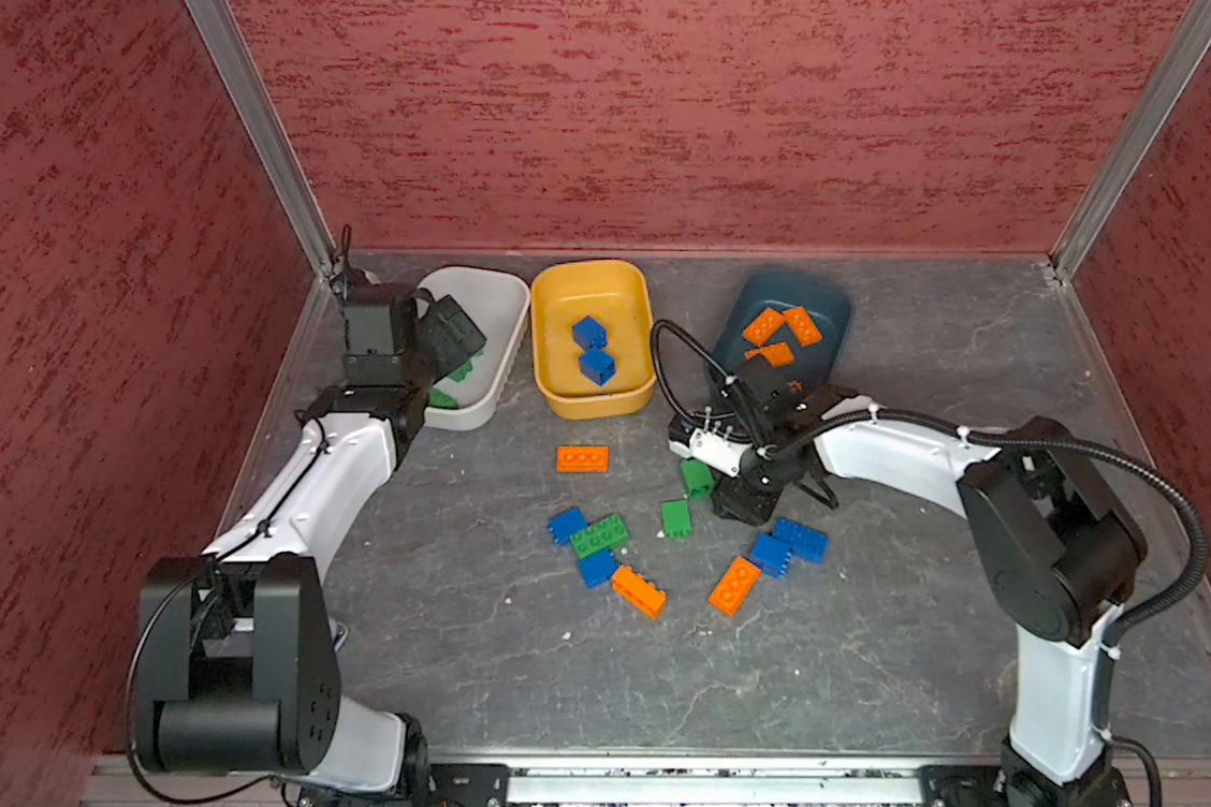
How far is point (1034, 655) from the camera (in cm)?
58.9
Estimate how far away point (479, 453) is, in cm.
101.2
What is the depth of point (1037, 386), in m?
1.089
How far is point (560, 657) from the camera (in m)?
0.849
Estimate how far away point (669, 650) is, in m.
0.853
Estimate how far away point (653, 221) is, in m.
1.222
